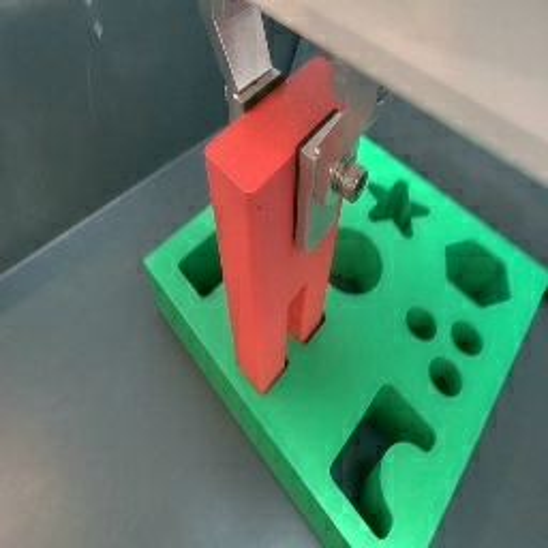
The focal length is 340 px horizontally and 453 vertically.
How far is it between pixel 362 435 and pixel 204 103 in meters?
0.318

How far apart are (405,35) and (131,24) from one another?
0.322 m

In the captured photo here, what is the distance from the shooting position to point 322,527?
19.9 cm

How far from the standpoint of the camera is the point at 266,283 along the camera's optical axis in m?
0.145

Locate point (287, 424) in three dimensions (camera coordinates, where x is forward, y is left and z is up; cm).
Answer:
(20.4, -1.2, -6.9)

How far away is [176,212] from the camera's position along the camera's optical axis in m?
0.353

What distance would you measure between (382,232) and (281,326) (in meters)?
0.141

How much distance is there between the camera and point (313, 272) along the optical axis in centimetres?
17.7

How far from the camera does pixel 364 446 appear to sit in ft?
0.806

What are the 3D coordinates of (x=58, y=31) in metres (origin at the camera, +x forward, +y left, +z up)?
(0.278, 0.176, 0.153)

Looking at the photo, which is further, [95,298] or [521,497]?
[95,298]

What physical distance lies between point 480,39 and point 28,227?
36.6cm

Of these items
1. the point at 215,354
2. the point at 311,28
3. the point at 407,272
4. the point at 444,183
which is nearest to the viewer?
the point at 311,28

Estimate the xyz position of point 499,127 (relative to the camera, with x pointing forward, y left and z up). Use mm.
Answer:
(64, -45, 21)

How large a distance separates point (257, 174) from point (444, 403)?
0.581ft

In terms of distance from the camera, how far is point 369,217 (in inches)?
11.53

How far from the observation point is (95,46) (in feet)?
0.981

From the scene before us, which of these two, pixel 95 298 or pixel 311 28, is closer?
pixel 311 28

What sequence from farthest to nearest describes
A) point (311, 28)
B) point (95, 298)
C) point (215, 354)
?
point (95, 298)
point (215, 354)
point (311, 28)

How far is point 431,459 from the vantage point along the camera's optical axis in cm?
19.6

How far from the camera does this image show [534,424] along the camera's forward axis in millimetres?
258

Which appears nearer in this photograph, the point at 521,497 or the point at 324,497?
the point at 324,497

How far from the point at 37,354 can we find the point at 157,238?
0.126 m
